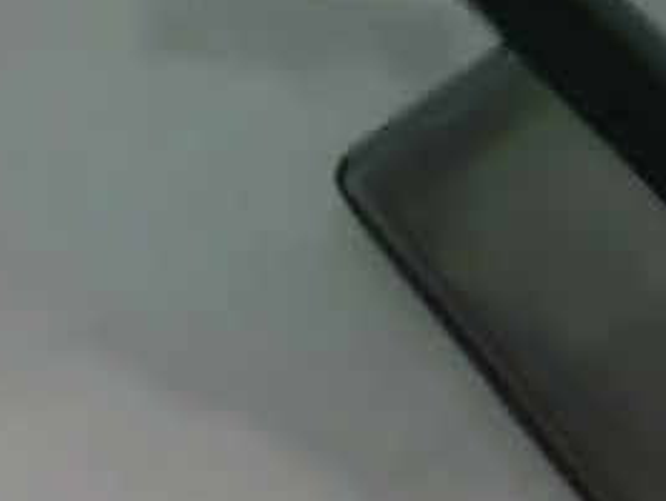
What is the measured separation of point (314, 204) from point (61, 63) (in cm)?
9.0

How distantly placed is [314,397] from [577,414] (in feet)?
0.196

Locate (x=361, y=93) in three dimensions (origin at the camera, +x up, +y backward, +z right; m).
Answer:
(0.039, -0.380, 0.007)

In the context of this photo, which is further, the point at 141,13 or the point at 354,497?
the point at 141,13

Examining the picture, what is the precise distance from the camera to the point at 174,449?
0.348m

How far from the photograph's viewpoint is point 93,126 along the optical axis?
0.397m

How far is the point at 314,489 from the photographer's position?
13.19 inches

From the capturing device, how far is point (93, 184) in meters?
0.389

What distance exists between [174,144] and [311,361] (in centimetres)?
7.4

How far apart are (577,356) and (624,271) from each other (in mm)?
22

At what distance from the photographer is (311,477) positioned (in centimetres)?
33.6

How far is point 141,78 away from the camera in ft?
1.315

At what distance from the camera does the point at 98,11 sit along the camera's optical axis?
417 mm

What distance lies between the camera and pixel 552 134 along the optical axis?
0.357 m

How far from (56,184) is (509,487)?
5.66 inches

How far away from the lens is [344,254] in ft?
1.180

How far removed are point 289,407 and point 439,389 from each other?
0.034m

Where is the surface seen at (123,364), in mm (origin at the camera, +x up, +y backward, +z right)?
(-26, -362, -48)

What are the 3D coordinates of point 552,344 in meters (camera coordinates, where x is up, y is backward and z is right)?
(-0.021, -0.334, 0.048)
